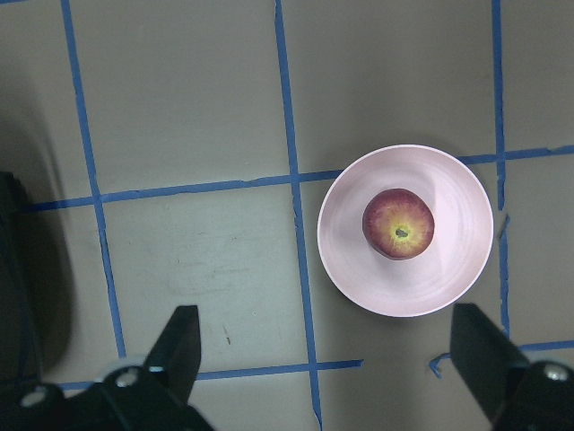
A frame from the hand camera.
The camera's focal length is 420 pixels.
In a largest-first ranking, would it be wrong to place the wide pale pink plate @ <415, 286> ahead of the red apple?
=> No
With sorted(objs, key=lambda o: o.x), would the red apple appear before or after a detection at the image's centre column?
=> After
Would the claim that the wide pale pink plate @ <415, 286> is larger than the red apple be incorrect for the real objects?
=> No
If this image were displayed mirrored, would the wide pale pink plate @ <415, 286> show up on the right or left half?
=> Left
